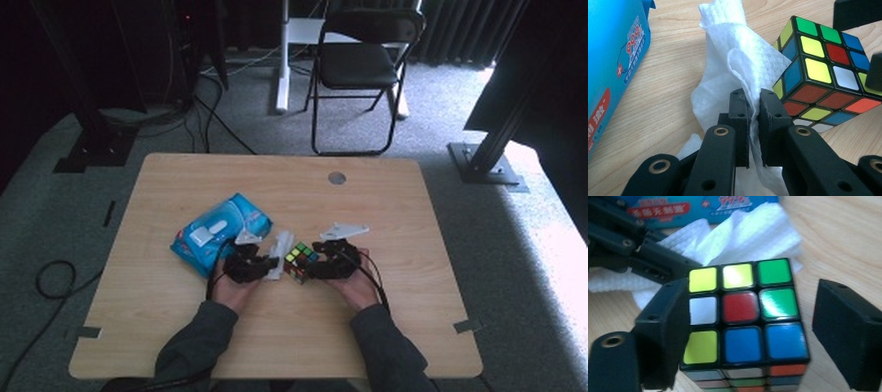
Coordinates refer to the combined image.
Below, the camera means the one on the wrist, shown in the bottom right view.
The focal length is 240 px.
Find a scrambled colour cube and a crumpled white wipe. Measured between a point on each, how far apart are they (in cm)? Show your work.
Scrambled colour cube: pixel (743, 314), depth ≈ 9.3 cm
Crumpled white wipe: pixel (743, 230), depth ≈ 16.0 cm
Difference in the image plane ≈ 4.8 cm
Depth difference = 16.0 - 9.3 = 6.7 cm
Distance = √(difference in the image plane² + depth difference²) = √(4.8² + 6.7²) = 8.2 cm
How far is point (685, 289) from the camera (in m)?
0.09
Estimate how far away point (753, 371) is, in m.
0.09
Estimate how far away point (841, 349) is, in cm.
7.9
